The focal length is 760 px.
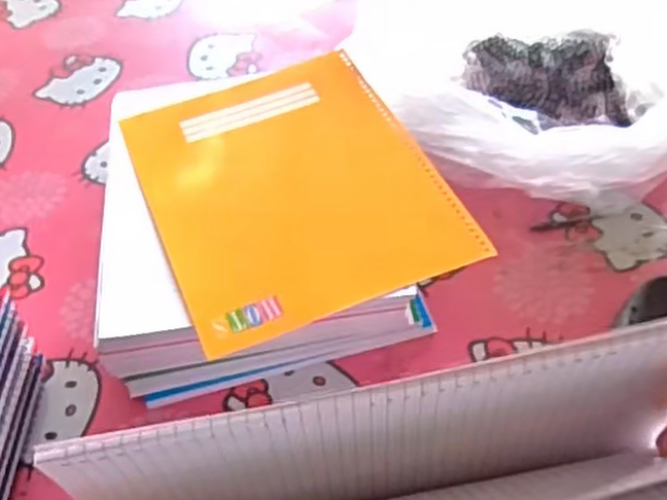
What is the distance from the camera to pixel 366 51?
2.269 feet

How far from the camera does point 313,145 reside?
0.565 meters

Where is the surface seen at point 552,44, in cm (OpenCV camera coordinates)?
(20.7, -19.5, 72.5)

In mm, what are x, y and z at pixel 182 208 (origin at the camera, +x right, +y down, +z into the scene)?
(-106, -29, 529)

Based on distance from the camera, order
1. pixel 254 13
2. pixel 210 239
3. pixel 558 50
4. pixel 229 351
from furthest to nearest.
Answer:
1. pixel 254 13
2. pixel 558 50
3. pixel 210 239
4. pixel 229 351

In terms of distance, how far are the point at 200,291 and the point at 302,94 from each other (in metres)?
0.209

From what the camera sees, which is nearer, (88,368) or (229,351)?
(229,351)

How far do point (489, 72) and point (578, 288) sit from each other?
0.254 meters

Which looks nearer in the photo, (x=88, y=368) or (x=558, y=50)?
(x=88, y=368)

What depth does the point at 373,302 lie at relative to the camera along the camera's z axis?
48.3cm

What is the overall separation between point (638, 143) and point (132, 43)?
1.643ft

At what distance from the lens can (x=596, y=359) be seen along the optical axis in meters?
0.275

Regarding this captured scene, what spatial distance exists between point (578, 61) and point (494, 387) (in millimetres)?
511

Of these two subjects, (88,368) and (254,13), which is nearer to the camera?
(88,368)

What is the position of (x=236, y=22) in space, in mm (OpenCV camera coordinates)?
(-103, -239, 792)

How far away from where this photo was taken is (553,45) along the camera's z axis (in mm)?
724

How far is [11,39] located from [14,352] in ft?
1.492

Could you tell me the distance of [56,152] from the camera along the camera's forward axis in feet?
2.195

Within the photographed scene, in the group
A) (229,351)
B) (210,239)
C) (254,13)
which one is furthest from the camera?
(254,13)

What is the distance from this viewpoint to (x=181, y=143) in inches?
22.64

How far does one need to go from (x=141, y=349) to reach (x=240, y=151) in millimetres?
172

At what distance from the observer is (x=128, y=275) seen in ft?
1.631

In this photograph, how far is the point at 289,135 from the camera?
0.574m
